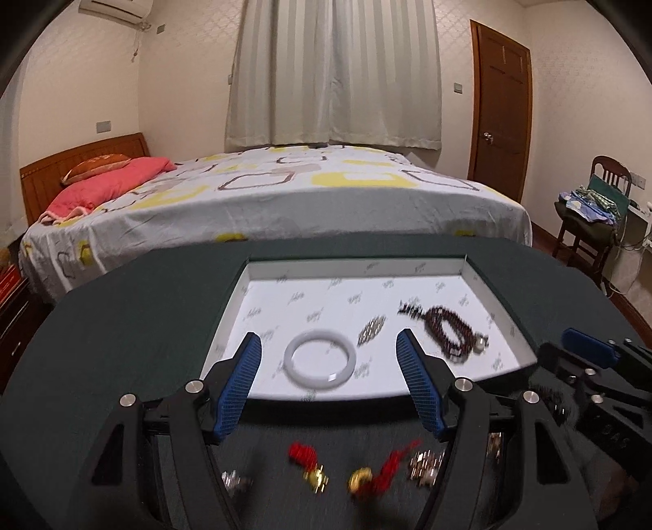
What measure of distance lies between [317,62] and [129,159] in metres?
1.41

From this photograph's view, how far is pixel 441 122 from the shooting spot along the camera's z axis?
5.329ft

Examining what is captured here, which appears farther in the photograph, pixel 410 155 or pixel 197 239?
pixel 410 155

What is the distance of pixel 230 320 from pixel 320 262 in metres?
0.14

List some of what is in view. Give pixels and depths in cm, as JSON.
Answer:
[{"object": "dark green felt tabletop", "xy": [122, 325], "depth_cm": 26.1}]

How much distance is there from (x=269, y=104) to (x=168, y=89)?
0.95 metres

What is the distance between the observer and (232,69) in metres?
1.33

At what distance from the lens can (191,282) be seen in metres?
0.36

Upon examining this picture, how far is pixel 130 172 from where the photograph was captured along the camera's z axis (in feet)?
3.09

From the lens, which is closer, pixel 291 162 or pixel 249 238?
pixel 249 238

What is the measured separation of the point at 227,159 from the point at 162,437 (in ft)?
4.83

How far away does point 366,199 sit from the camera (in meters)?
0.53

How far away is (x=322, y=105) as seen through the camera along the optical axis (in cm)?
149.0

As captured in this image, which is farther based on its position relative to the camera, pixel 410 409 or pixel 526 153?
pixel 526 153

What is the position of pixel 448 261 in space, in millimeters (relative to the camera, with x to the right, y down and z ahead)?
(178, -16, 341)

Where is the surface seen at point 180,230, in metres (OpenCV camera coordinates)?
(-0.359, -0.100, 0.523)

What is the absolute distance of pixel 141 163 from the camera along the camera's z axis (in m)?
1.06

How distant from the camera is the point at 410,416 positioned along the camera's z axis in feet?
0.58
